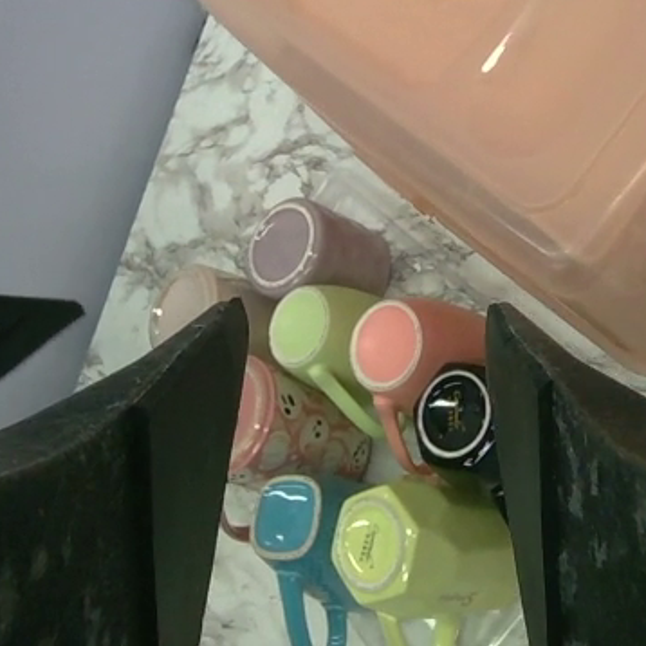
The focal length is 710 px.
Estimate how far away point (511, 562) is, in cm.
42.0
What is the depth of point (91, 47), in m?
0.882
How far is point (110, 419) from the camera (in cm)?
8.6
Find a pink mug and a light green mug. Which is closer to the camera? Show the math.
Pink mug: pixel (406, 336), depth ≈ 43.1 cm
Light green mug: pixel (423, 551), depth ≈ 37.6 cm
Comparison: 37.6 < 43.1
Closer: light green mug
